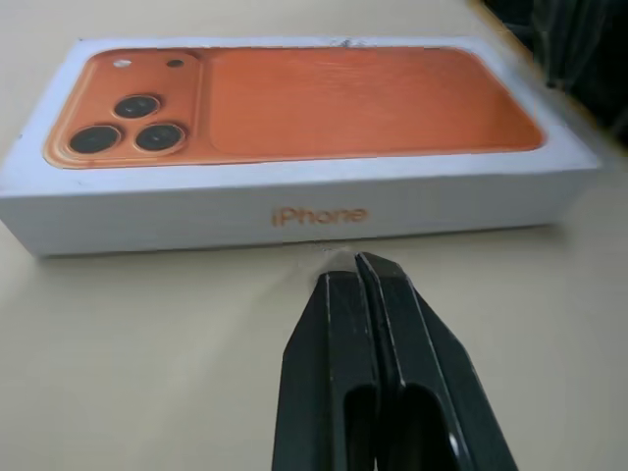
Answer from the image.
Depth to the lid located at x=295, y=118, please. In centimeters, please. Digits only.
12.5
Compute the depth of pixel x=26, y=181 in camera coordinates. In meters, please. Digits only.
0.103
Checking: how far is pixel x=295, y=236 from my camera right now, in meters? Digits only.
0.122
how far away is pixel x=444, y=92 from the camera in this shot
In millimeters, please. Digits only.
141
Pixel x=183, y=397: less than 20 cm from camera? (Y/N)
Y
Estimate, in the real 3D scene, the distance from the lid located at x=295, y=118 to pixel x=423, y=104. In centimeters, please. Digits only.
4.5
